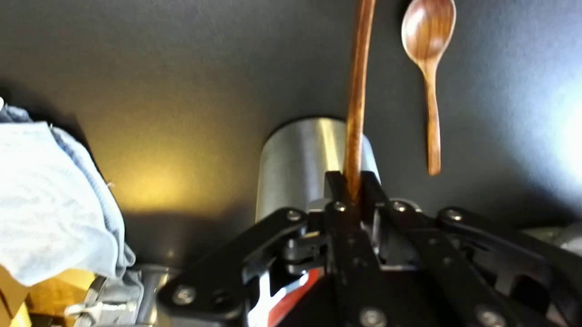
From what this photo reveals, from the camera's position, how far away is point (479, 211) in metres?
0.480

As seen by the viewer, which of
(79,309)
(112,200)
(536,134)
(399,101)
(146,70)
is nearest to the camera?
(146,70)

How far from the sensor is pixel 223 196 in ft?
1.476

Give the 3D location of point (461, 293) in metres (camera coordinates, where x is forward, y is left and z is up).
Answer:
(0.076, -0.038, -0.030)

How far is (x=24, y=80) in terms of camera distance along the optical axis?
1.046ft

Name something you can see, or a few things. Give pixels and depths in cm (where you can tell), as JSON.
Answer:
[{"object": "short spoon", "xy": [428, 50], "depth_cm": 28.0}, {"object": "long spoon", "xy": [358, 86]}]

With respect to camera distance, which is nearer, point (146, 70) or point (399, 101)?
point (146, 70)

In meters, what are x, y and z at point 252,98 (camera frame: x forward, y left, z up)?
(0.332, 0.041, 0.065)

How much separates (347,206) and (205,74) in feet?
0.758

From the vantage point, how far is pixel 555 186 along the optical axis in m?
0.441

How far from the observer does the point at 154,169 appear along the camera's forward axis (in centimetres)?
41.0

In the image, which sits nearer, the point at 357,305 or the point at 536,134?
the point at 357,305

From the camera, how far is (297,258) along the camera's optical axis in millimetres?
122

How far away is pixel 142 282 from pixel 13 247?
0.648 feet

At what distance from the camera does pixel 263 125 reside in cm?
35.6

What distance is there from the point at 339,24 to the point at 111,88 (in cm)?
22.4

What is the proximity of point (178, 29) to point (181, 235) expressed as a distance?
34.0cm

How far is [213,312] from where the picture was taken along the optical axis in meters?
0.085
